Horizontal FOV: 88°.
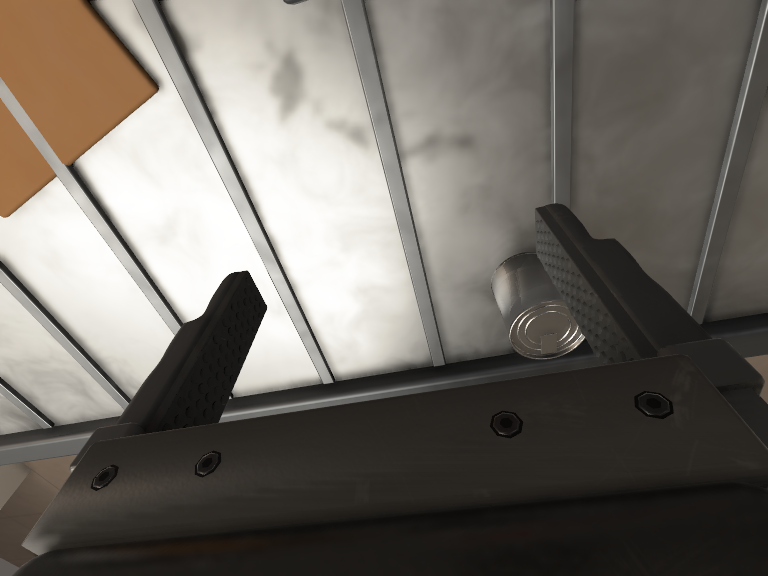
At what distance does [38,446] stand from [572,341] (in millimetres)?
723

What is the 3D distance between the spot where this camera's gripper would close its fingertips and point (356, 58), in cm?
21.6

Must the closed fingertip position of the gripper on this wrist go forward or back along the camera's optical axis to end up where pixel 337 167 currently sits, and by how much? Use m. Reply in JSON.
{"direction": "forward", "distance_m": 0.198}

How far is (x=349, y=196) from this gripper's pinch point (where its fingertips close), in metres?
0.228

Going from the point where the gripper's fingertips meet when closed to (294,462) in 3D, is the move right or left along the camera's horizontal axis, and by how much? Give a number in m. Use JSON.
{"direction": "left", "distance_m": 0.016}

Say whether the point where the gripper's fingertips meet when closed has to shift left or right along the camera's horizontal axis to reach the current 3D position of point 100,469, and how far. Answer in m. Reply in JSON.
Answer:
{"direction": "left", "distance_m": 0.054}

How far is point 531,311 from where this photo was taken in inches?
13.48

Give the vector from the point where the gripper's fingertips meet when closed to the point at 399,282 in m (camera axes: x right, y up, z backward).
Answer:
(0.015, -0.004, -0.268)

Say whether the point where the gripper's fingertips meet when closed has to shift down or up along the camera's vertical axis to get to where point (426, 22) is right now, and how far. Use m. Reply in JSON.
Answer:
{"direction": "up", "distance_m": 0.184}

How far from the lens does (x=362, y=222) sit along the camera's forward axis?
38.2cm

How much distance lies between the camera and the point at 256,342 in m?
0.476

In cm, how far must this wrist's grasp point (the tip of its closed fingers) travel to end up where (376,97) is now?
21.0

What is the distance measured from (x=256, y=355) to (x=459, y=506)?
47.0 centimetres

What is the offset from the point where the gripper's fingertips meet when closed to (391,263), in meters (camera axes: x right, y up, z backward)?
(0.006, 0.015, -0.254)

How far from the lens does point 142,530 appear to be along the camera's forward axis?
6.1 cm

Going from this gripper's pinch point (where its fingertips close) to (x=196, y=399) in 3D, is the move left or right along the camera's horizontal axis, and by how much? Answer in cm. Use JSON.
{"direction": "left", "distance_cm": 5.6}

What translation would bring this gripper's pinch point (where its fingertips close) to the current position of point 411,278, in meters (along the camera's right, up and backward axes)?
(0.027, 0.000, -0.256)

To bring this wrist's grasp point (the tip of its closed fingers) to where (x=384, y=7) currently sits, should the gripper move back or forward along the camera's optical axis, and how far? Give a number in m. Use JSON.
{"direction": "forward", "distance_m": 0.130}

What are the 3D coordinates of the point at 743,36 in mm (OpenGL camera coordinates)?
(264, 185, -290)

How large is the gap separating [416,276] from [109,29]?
0.318 meters
